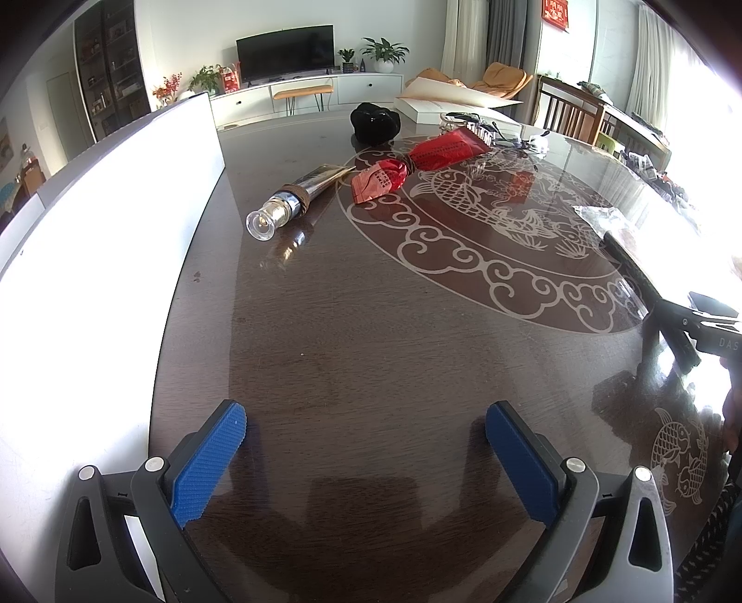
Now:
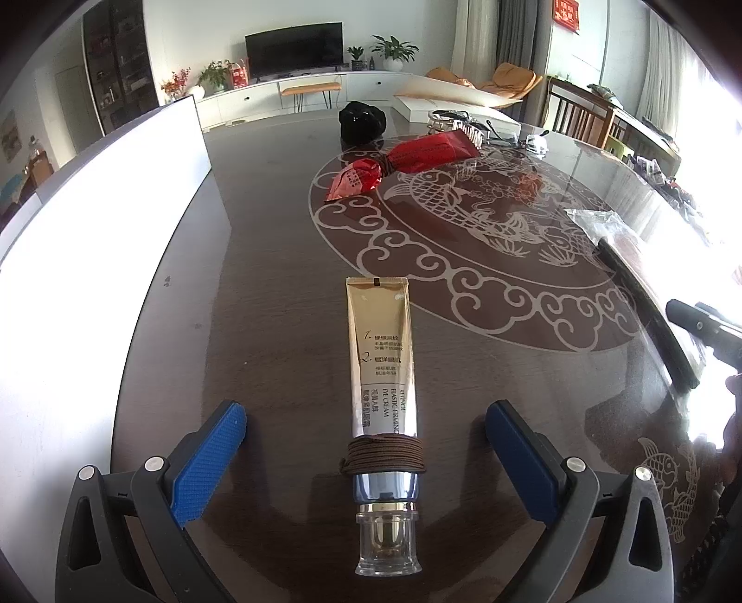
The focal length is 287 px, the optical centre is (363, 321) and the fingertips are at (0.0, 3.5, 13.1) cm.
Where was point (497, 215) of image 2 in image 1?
[515, 213]
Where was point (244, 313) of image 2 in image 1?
[290, 304]
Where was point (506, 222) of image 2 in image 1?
[523, 219]
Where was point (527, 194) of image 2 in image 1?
[536, 192]
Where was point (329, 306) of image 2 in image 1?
[379, 296]
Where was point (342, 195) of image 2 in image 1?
[374, 193]
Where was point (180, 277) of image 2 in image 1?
[210, 272]
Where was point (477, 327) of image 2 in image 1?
[514, 312]
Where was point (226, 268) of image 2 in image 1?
[262, 262]
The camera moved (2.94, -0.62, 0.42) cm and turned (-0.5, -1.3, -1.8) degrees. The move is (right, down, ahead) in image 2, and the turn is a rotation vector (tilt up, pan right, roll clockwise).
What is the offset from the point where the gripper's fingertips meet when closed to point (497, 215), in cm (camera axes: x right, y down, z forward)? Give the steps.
In image 1: (515, 213)
Lens distortion: too large to triangulate
Depth by eye ≈ 19.9 cm
Right of the camera ≈ 10.7 cm
Down from the camera ≈ -8.4 cm
From the fingertips = (right, down, depth) - fingertips = (10.7, -8.4, 19.9) - (0.0, 3.5, 13.1) = (10.7, -11.9, 6.8) cm
Between the fingers? no
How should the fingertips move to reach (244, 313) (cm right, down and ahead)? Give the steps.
In image 1: (290, 304)
Lens distortion: too large to triangulate
Depth by eye ≈ 14.5 cm
Right of the camera ≈ -6.4 cm
Down from the camera ≈ -0.5 cm
From the fingertips = (right, down, depth) - fingertips = (-6.4, -0.5, 14.5) - (0.0, 3.5, 13.1) = (-6.4, -4.0, 1.4) cm
Between the fingers? no
